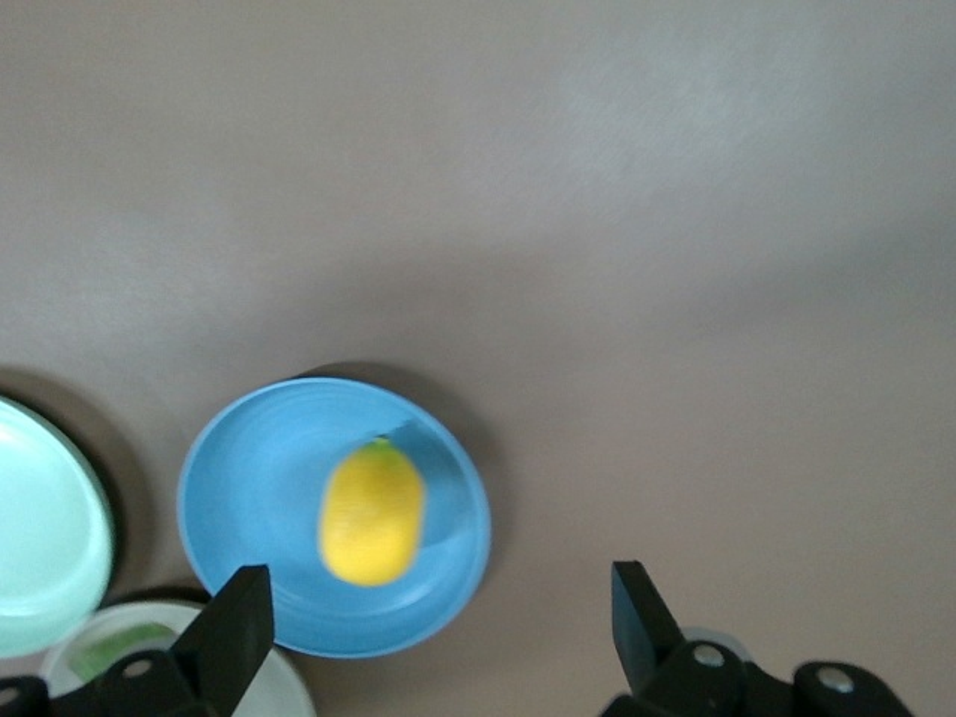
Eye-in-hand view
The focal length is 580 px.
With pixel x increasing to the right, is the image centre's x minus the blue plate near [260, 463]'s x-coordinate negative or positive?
positive
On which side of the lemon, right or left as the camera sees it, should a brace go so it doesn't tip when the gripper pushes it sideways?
left
